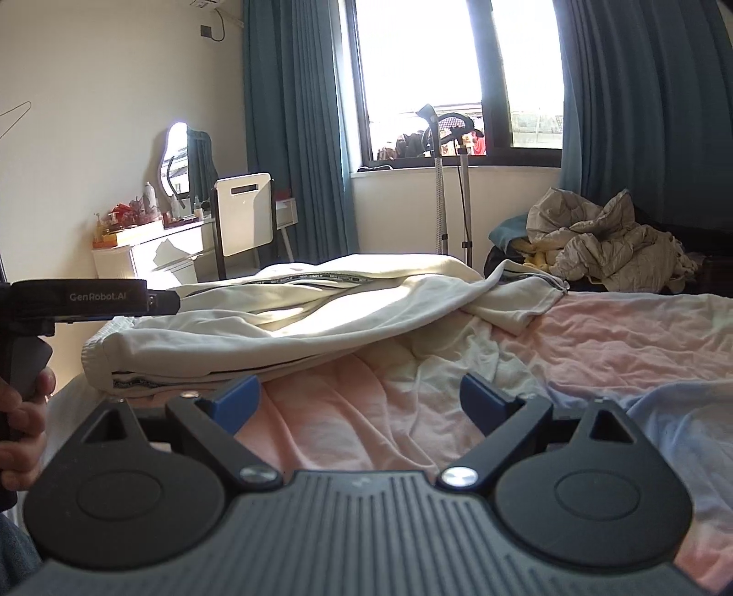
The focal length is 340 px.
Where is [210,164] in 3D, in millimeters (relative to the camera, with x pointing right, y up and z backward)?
(-849, 752, -1734)

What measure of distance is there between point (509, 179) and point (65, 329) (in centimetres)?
226.9

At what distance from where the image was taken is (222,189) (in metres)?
1.319

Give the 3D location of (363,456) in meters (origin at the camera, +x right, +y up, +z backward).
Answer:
(0.005, -0.157, -0.309)

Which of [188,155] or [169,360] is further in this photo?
[188,155]

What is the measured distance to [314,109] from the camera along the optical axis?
1779 mm

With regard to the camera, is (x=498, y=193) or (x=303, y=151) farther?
(x=303, y=151)

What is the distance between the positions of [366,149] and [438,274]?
1.575 meters

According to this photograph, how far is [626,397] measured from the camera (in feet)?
1.039

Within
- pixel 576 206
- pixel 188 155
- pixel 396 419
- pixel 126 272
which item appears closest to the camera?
pixel 396 419

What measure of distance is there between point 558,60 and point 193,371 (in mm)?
2094

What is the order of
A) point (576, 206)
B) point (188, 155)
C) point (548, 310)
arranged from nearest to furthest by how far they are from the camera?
point (548, 310) < point (576, 206) < point (188, 155)

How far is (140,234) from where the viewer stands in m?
1.133

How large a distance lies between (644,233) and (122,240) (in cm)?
196.8

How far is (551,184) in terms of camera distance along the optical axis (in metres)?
1.479

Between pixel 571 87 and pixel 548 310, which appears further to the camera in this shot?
pixel 571 87

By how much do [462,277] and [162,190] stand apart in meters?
1.521

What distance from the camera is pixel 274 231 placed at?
1637mm

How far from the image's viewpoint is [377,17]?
1655 millimetres

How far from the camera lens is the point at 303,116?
1820 mm

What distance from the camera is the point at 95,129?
1107 millimetres

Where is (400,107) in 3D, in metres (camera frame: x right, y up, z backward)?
(0.257, 1.158, -1.871)

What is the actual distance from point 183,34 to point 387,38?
4.127 feet
